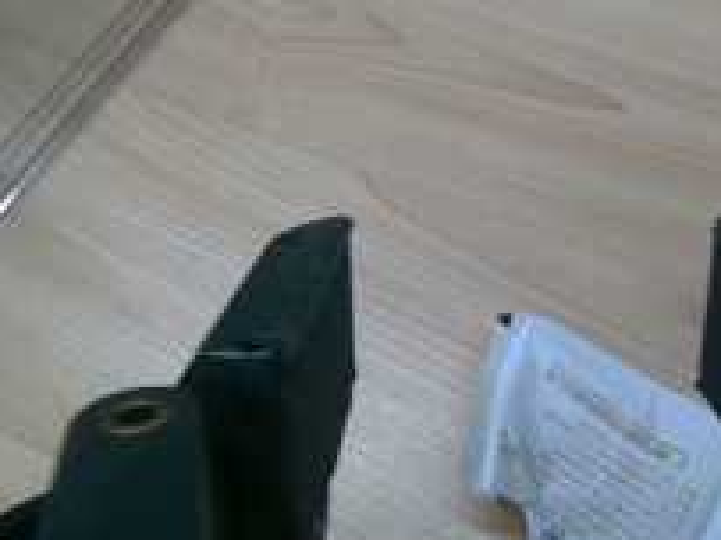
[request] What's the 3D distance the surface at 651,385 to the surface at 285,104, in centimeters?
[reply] Roughly 13.1 cm
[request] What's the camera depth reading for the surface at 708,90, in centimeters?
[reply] Roughly 20.6 cm
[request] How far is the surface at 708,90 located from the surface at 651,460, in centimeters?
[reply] Roughly 10.9 cm
